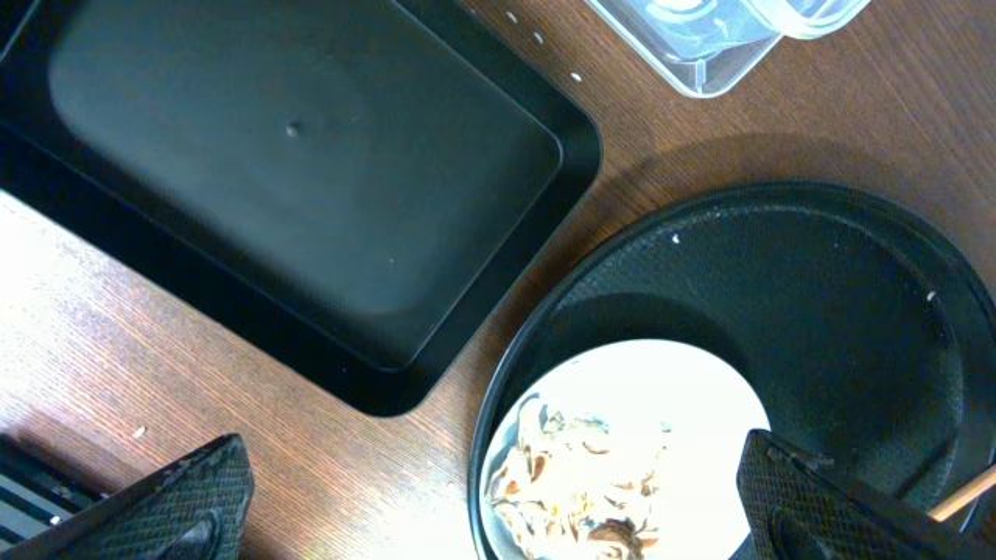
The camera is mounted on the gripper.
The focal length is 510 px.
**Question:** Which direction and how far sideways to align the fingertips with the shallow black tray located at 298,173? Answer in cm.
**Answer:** 10.8 cm to the left

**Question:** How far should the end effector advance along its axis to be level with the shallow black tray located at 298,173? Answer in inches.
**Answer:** ~7.7 in

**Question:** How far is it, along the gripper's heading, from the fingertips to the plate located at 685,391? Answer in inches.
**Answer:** ~7.2 in

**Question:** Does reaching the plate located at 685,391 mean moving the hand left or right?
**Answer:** right

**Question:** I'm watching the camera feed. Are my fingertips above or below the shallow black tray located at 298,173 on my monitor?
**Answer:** below

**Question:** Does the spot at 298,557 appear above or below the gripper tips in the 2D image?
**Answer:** below

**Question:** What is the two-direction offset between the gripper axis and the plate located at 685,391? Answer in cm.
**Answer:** 11.6 cm to the right / 12.8 cm down

